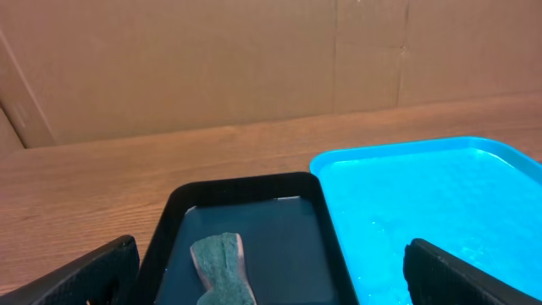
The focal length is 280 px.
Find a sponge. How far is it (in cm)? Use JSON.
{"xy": [215, 251], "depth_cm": 27.7}
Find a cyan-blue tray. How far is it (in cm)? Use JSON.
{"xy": [445, 191], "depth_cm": 36.1}
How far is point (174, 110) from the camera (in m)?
0.60
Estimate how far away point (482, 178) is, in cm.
37.6
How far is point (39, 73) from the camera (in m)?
0.54
